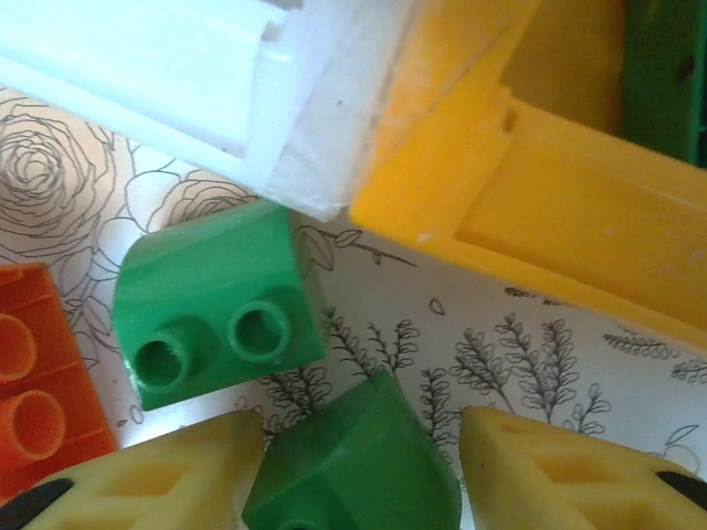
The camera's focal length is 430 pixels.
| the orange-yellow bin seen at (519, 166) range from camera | 5.3 centimeters |
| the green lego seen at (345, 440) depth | 7.4 centimeters |
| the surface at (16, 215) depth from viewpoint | 9.6 centimeters |
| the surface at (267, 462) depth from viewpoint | 8.9 centimeters |
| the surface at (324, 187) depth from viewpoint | 6.1 centimeters |
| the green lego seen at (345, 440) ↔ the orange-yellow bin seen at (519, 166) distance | 5.2 centimeters |
